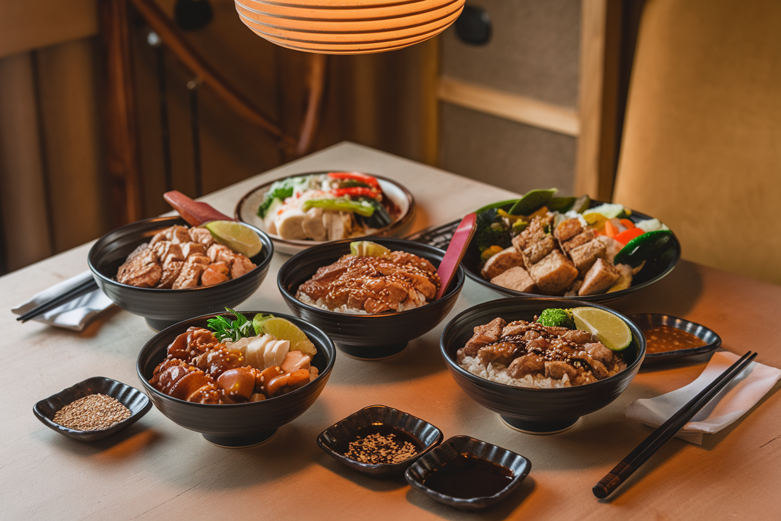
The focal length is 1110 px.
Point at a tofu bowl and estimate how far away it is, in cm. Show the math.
Location: (564, 268)
Endpoints: (466, 271), (677, 262)
Size in the image = √((677 - 466)² + (271 - 262)²) = 211 px
True size ≈ 18.3 cm
Distance = focal length × true size / size in the image = 1110 × 18.3 / 211 = 96.3 cm
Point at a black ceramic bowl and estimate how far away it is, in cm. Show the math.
Location: (638, 280)
Endpoints: (468, 275), (677, 262)
Size in the image = √((677 - 468)² + (275 - 262)²) = 209 px
True size ≈ 18.9 cm
Distance = focal length × true size / size in the image = 1110 × 18.9 / 209 = 100.4 cm
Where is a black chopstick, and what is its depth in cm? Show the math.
Location: (668, 429)
Endpoints: (594, 495), (755, 354)
Size in the image = √((755 - 594)² + (495 - 354)²) = 214 px
True size ≈ 15.3 cm
Distance = focal length × true size / size in the image = 1110 × 15.3 / 214 = 79.4 cm
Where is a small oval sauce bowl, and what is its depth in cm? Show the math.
Location: (469, 473)
Endpoints: (405, 475), (529, 469)
Size in the image = √((529 - 405)² + (475 - 469)²) = 124 px
True size ≈ 8.7 cm
Distance = focal length × true size / size in the image = 1110 × 8.7 / 124 = 77.9 cm
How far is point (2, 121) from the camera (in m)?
1.457
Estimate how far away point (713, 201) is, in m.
1.273
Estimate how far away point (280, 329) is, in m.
0.828
